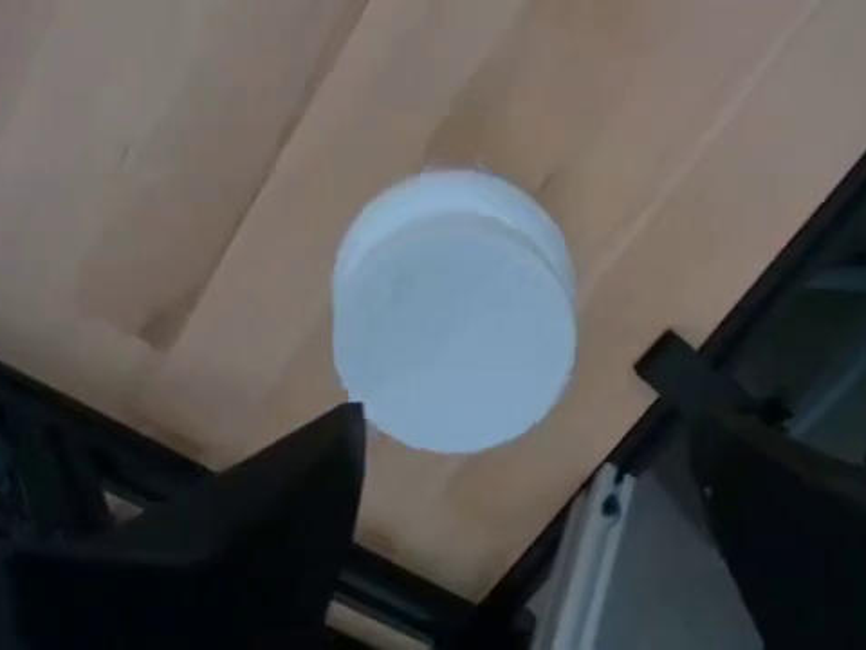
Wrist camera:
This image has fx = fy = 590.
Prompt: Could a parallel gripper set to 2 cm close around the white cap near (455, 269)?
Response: No

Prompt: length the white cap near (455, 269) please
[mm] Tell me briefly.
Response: In real life, the white cap near (455, 269) is about 73 mm long.

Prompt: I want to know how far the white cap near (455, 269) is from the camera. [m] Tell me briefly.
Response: The range from the camera to the white cap near (455, 269) is 0.128 m.

